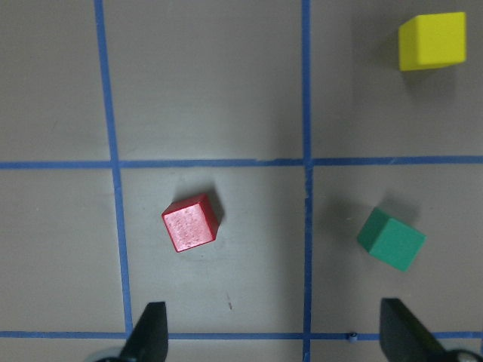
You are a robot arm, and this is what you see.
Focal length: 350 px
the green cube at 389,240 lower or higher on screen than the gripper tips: higher
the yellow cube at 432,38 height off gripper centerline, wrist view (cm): 18.3 up
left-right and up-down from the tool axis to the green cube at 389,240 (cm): 15.1 right, 3.5 down
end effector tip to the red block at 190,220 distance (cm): 24.9
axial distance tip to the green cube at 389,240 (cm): 23.5
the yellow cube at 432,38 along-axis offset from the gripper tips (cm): 22.4
